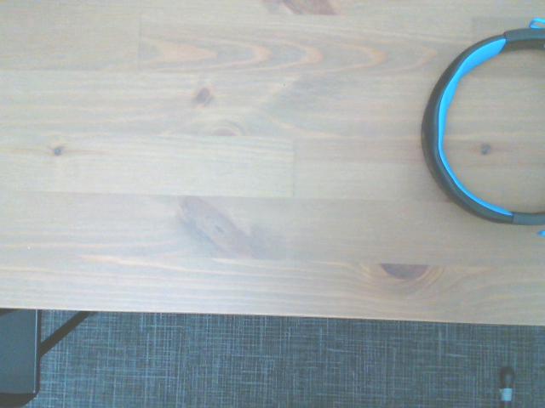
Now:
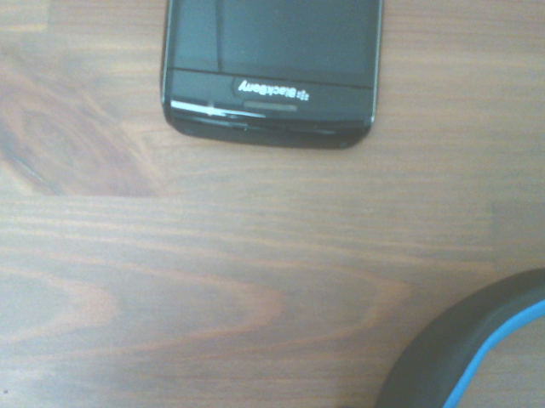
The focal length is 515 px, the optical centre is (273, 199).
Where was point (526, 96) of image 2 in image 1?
out of view
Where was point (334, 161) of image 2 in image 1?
[407, 0]
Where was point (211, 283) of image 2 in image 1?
[357, 47]
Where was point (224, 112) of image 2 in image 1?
out of view
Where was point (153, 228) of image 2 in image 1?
[335, 26]
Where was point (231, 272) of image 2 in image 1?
[365, 43]
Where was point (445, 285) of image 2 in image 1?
[452, 49]
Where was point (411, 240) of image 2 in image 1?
[438, 31]
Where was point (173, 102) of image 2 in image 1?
out of view
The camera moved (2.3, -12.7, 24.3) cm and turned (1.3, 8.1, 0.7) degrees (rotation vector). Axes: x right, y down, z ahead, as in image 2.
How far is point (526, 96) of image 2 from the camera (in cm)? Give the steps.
In image 1: out of view, so can't triangulate
Estimated depth ≈ 16.0 cm
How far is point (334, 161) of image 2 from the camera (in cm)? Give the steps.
In image 1: (407, 0)
Lens distortion: small
Without the rotation = (407, 0) rotated by (-1.3, -8.1, -0.7) degrees = (328, 17)
Shift in y = 17 − 161 = -144 px
Pixels from centre = 17 − 199 = -182 px
Depth = (focal length × move down − pixels from centre × move ahead) ÷ shift = (515 × (-12.7) − (-182) × 24.3) ÷ (-144) = (-6540.5 − (-4422.6)) ÷ (-144) = -2117.9 ÷ (-144) = 14.7 cm
